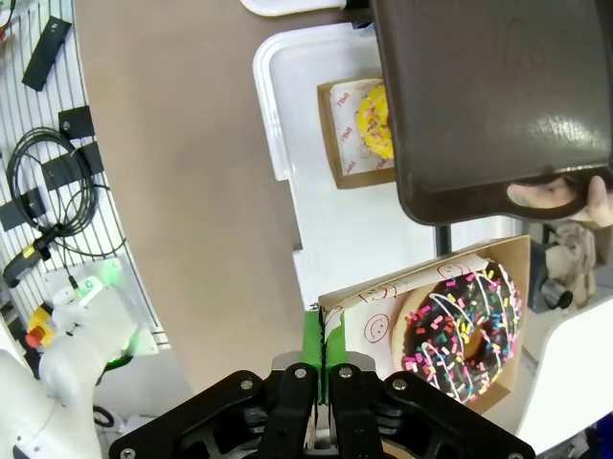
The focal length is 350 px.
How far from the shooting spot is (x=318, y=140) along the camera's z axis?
0.428 metres

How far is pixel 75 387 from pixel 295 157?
49.5 cm

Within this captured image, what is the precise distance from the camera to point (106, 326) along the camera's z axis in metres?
0.568

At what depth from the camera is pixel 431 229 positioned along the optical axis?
0.476 metres

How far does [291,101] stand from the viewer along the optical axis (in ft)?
1.338

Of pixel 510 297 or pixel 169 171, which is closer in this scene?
pixel 510 297

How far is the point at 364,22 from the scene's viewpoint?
330 millimetres

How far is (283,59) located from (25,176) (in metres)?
0.600

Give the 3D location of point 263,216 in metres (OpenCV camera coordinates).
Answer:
(-0.058, -0.028, 0.467)

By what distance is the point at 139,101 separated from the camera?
40.2 cm

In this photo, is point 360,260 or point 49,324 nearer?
point 360,260

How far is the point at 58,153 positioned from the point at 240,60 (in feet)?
1.408

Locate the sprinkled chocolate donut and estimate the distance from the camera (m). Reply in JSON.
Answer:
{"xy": [466, 323], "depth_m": 0.169}

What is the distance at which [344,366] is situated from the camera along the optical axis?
0.105 meters

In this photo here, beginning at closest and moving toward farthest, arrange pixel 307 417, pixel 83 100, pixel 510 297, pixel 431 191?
pixel 307 417
pixel 510 297
pixel 431 191
pixel 83 100

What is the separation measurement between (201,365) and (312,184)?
0.364m

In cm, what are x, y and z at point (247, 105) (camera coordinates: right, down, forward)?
(-7.5, -16.8, 41.5)

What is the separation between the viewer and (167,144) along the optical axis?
426 millimetres
